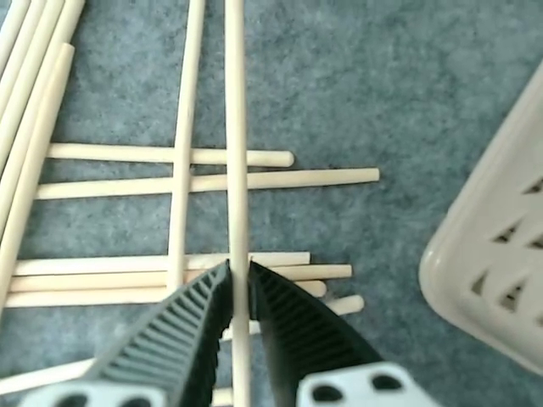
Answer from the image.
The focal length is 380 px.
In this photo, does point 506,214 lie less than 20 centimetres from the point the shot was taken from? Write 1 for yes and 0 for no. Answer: 1
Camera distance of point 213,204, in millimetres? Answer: 140 millimetres
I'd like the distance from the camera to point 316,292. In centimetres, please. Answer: 13.6 centimetres
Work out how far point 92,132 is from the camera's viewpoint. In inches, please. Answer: 5.6 inches
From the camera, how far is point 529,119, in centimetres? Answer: 13.1 centimetres
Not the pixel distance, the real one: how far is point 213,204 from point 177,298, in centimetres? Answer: 4.6 centimetres
